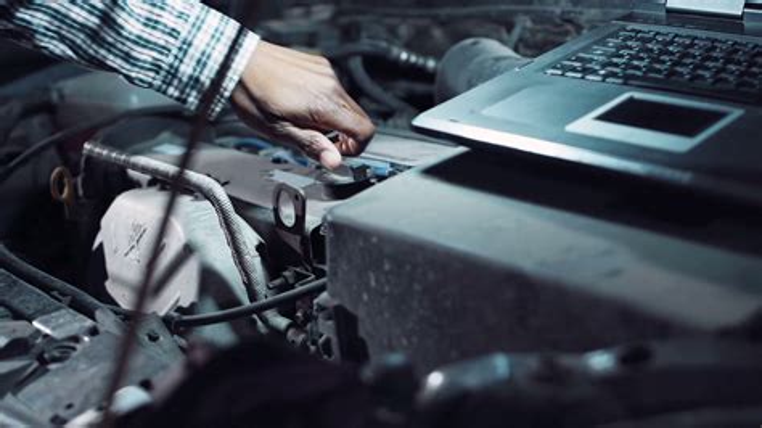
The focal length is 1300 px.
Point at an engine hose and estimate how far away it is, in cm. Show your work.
Location: (224, 216)
Opposite edges: (89, 142), (290, 321)
Apparent span = sqrt((290 - 89)**2 + (321 - 142)**2) = 269 px
True span ~ 21.4 cm
Distance = focal length * true span / apparent span = 1300 * 21.4 / 269 = 103.4 cm
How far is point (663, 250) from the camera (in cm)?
78.7
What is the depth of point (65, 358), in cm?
92.0
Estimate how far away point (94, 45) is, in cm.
104.4
